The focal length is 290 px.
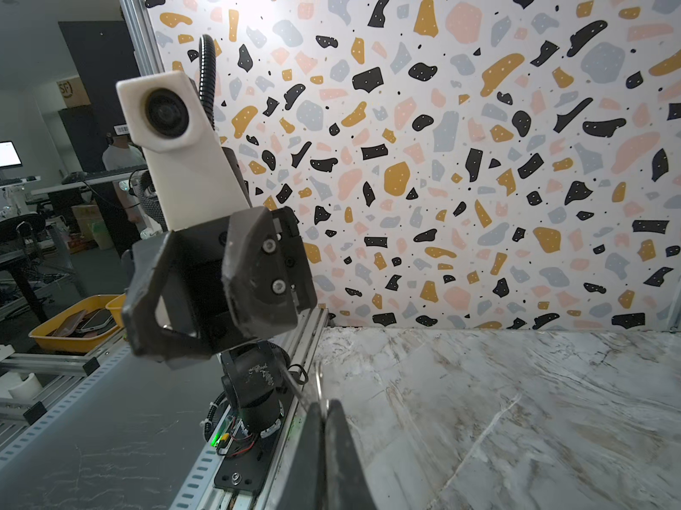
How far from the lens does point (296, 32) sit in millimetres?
544

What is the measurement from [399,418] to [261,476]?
0.714 feet

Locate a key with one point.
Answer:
[319,382]

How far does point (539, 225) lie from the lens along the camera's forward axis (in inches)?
23.64

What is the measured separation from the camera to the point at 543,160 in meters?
0.56

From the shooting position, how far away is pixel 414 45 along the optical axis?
527 millimetres

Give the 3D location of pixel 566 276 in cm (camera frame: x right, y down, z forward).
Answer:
(46.9, 4.2, 62.6)

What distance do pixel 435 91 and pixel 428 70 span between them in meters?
0.04

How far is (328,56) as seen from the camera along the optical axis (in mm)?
552

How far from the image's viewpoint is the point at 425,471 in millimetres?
389

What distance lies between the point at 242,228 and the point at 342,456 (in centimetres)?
9.7

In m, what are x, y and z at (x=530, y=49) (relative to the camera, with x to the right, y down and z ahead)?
(0.321, -0.329, 0.504)

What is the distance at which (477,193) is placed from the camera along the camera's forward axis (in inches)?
23.59

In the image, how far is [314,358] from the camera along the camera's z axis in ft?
1.96

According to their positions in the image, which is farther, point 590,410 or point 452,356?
point 452,356

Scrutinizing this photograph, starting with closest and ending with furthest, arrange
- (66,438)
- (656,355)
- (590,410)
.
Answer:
(590,410) < (66,438) < (656,355)

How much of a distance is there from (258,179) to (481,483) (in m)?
0.64

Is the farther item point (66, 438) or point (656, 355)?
point (656, 355)
